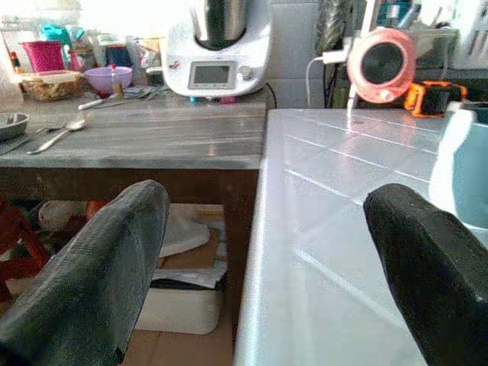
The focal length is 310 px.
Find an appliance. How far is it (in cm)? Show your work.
Location: (216, 49)
Edges: (162, 48), (269, 48)
Span in the image = 269 - 162 = 107 px
Physical span ~ 28.9 cm
Distance = focal length * physical span / span in the image = 310 * 28.9 / 107 = 83.7 cm
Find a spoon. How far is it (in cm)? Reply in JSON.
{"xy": [72, 126], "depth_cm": 59.3}
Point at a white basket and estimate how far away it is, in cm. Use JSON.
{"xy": [470, 55], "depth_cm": 64.7}
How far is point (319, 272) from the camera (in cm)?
21.9
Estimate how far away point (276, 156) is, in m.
0.439
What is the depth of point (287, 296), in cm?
19.9
